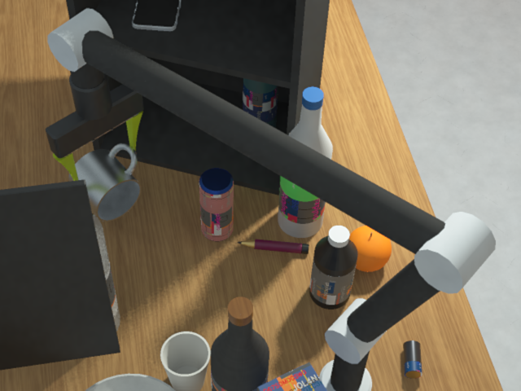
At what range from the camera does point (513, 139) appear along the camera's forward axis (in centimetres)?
249.0

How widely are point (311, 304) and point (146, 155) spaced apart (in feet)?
1.315

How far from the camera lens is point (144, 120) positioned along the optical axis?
1623 millimetres

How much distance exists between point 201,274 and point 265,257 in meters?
0.109

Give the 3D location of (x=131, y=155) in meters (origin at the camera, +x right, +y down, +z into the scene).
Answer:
(-0.202, -0.063, 1.406)

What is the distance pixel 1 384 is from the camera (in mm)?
1318

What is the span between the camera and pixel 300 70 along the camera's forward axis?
51.59 inches

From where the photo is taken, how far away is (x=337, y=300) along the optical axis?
138.8 centimetres

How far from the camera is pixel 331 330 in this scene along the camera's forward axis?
115.7cm

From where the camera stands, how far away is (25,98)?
1666mm

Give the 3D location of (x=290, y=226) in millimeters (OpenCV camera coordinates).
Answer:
(49, 51, 1474)

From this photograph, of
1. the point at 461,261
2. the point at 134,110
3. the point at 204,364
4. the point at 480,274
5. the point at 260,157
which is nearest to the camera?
the point at 461,261

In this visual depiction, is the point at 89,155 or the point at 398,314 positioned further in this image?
the point at 89,155

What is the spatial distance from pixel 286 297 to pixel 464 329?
0.916ft

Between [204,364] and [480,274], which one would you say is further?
[480,274]

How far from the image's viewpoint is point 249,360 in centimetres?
111.6

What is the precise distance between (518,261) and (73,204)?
4.994ft

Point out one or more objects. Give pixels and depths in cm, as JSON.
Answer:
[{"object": "bottle", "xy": [239, 352], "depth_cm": 110.6}]
